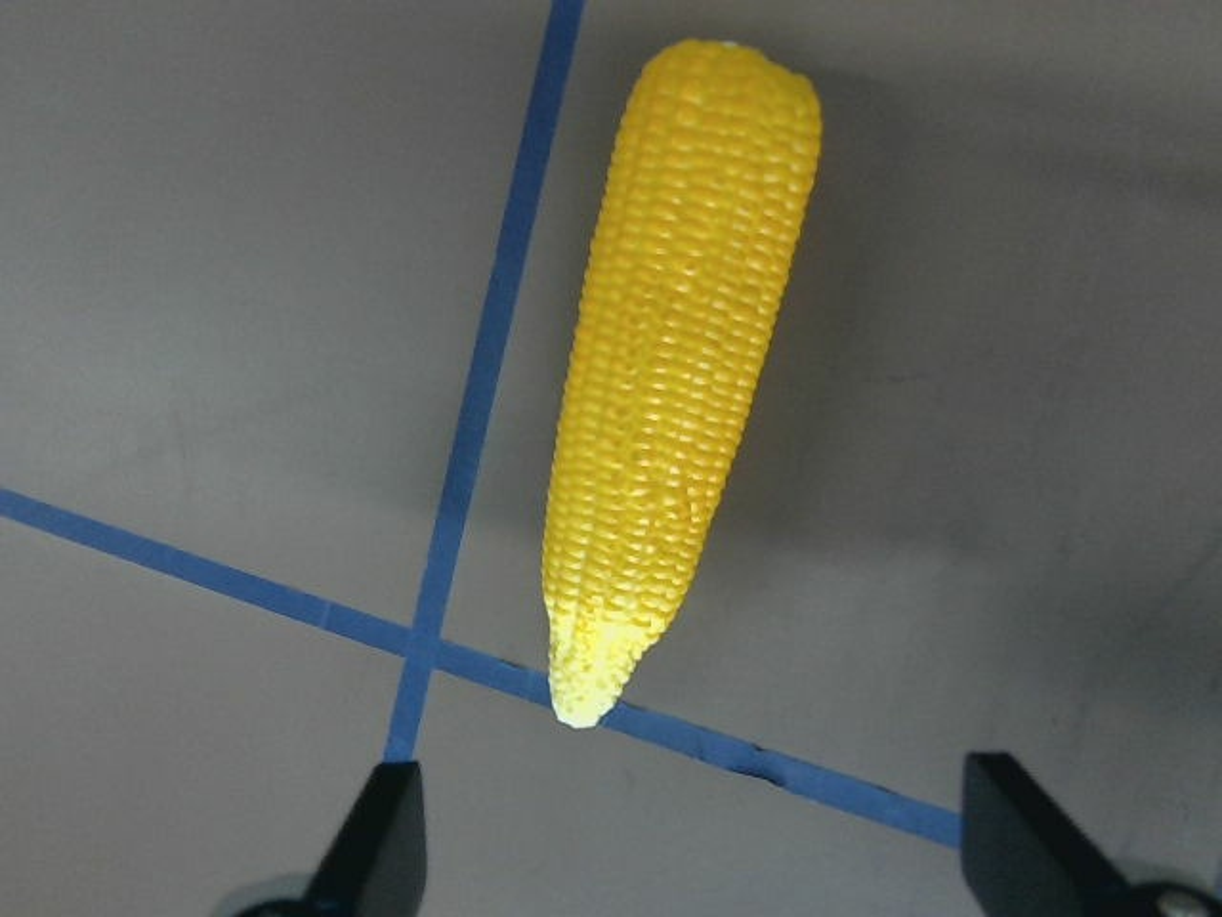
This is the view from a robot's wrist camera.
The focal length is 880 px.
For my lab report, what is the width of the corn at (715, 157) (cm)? 4.8 centimetres
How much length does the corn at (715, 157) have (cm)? 18.0 centimetres
